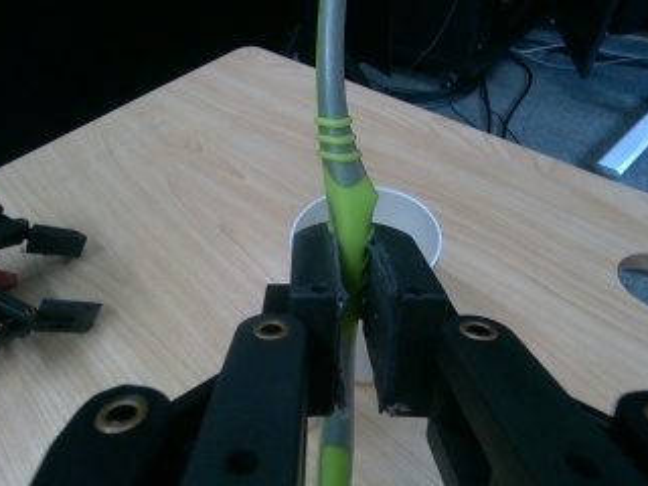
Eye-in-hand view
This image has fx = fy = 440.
Query: How far is the spot at (35, 335) from me, looking through this camera (cm)? Answer in a sentence.
Result: It's roughly 31.2 cm from the lens.
Query: Work out whether the toothbrush @ (337, 130) or the spot at (450, 130) is the more distant one. Answer in a sentence.
Result: The spot at (450, 130) sits farther back.
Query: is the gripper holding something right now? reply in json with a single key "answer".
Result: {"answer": "yes"}
Query: Guess how far the spot at (33, 389) is from the lens. In cm, please. Tell me briefly.
Result: About 28.3 cm.
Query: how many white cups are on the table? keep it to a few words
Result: just one
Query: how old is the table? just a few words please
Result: can't tell from a photo
